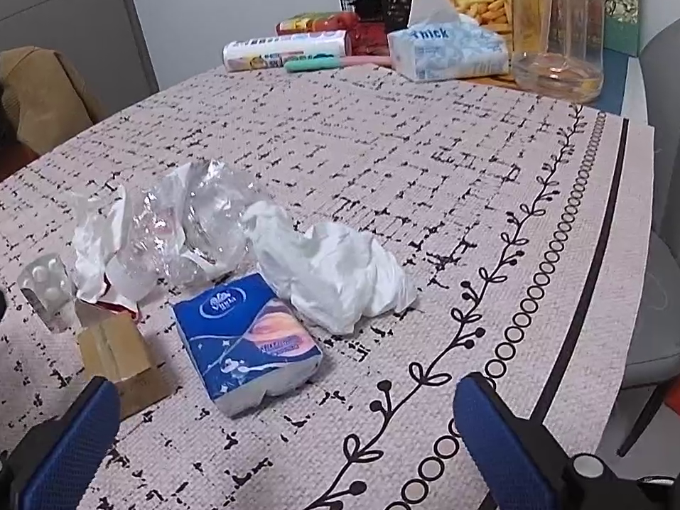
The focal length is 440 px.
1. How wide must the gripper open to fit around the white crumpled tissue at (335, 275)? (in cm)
Approximately 5.1cm.
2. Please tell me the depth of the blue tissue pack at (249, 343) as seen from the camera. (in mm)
Approximately 193mm.
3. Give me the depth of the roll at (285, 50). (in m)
Approximately 0.602m.
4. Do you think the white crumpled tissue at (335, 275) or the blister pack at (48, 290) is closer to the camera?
The white crumpled tissue.
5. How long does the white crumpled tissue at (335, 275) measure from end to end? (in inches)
Approximately 3.2in.
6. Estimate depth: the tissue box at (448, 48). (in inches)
Approximately 18.0in.
